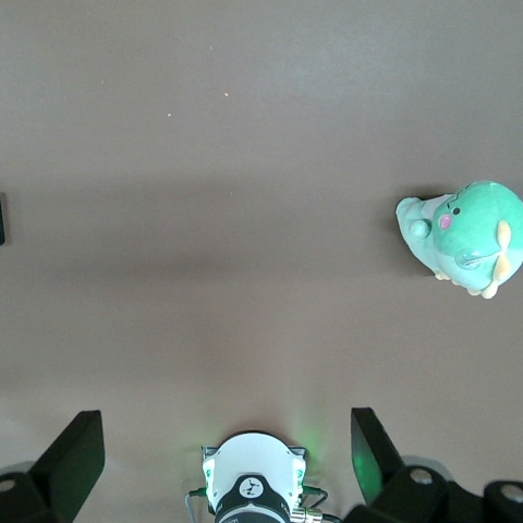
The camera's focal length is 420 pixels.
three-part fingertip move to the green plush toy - 0.25m to the right; 0.06m up; 0.29m forward
